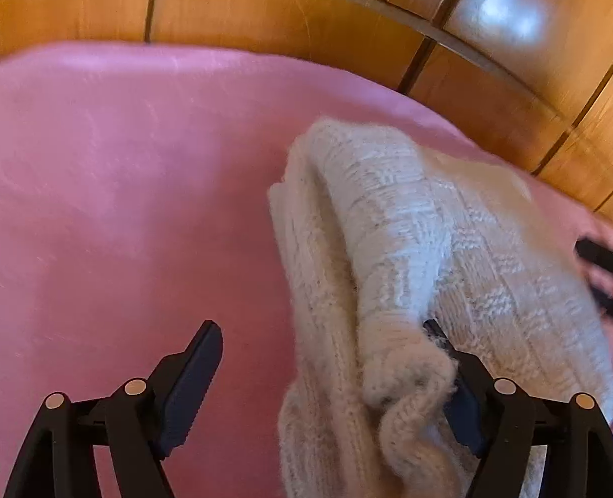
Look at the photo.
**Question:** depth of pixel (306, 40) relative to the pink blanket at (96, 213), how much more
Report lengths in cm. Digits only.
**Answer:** 18.4

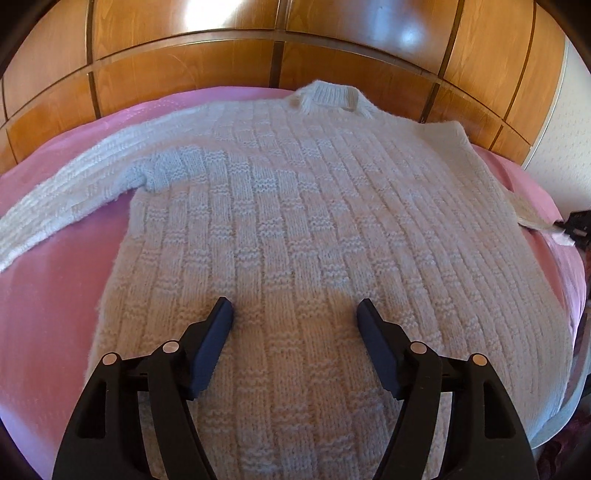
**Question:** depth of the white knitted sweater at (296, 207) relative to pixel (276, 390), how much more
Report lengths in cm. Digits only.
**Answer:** 6.5

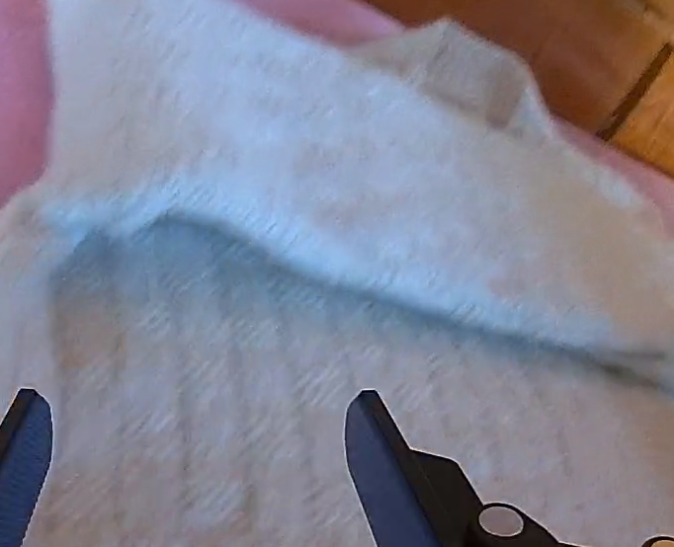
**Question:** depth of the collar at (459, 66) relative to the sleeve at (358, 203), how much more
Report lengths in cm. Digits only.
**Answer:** 14.3

